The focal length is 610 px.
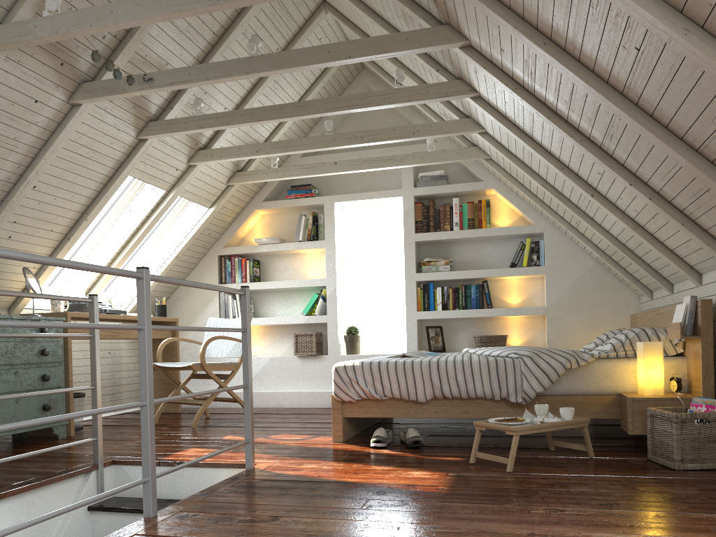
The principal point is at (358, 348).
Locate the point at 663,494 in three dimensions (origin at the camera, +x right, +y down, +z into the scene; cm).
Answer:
(106, 51, 213)

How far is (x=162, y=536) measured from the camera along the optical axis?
182cm

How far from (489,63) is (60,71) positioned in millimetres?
2121

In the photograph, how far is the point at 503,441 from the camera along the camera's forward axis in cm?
331

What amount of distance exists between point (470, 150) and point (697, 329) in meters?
2.29

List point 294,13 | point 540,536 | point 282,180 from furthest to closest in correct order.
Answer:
1. point 282,180
2. point 294,13
3. point 540,536

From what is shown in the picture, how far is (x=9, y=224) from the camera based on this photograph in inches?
142

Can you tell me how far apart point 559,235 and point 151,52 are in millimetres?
3178

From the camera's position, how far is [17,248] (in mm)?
3808

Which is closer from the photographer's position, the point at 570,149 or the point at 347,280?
the point at 570,149

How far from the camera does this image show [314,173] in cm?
481

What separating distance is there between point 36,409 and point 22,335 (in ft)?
4.21

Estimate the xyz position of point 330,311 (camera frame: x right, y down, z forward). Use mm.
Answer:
(-240, -321, 5352)

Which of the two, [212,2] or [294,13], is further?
[294,13]

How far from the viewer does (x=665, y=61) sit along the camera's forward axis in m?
1.69

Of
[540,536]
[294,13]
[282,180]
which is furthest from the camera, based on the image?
[282,180]

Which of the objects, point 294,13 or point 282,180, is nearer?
point 294,13

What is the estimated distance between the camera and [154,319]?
4.89m

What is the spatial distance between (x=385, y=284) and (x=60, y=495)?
3455 millimetres

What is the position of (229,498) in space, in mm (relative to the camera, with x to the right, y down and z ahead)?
(-468, 546, 2242)

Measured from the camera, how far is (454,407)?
10.8 ft

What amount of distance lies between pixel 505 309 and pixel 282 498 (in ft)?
10.6

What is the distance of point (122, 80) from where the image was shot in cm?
318
